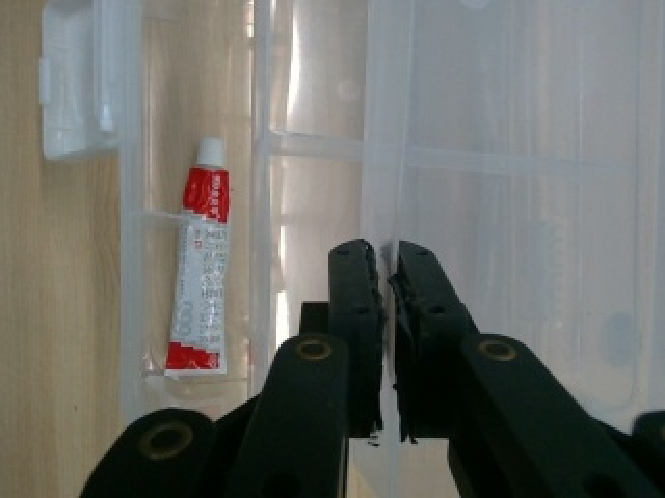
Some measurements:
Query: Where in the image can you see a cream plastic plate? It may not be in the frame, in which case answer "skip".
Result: skip
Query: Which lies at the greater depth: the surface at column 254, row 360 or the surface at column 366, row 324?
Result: the surface at column 254, row 360
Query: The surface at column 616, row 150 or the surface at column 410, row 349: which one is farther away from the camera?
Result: the surface at column 616, row 150
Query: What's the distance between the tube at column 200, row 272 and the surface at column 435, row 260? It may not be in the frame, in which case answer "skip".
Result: roughly 18.1 cm
